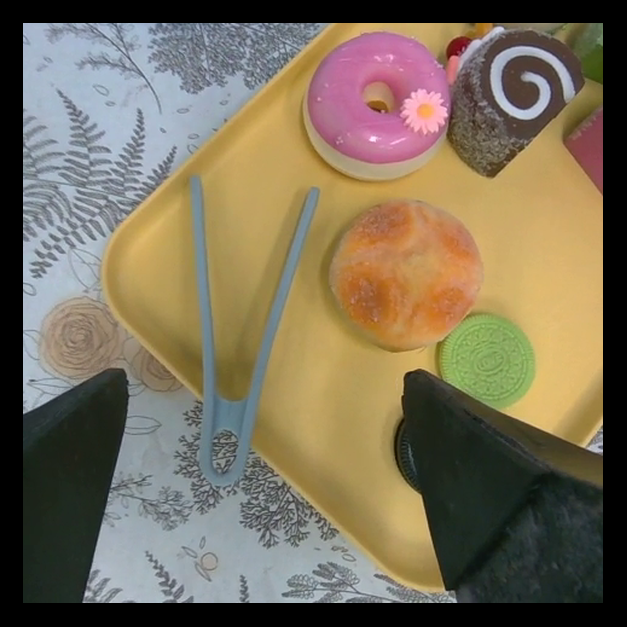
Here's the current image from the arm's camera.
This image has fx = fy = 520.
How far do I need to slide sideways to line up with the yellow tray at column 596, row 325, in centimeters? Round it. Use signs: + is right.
16
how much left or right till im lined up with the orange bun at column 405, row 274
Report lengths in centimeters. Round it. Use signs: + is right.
6
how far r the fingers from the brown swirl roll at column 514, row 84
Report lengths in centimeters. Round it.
18
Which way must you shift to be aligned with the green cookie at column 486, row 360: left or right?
right
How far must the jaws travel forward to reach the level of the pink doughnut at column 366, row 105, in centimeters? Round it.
14
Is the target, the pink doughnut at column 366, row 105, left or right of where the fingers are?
right
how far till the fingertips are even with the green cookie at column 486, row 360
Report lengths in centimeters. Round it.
6
